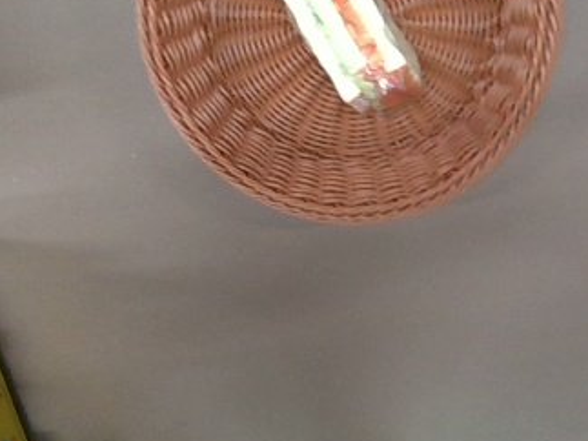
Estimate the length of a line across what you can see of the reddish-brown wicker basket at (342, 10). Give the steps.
Real size ≈ 29.1 cm
Endpoints: (139, 10), (561, 10)
Size in the image = 561 - 139 = 422 px
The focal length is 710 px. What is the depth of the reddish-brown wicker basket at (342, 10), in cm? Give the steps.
Distance = focal length * real size / size in the image = 710 * 29.1 / 422 = 49.0 cm
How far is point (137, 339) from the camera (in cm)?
64.4
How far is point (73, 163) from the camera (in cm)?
58.2
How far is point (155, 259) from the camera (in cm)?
61.4
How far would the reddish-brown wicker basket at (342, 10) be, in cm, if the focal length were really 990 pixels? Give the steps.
Distance = focal length * real size / size in the image = 990 * 29.1 / 422 = 68.3 cm
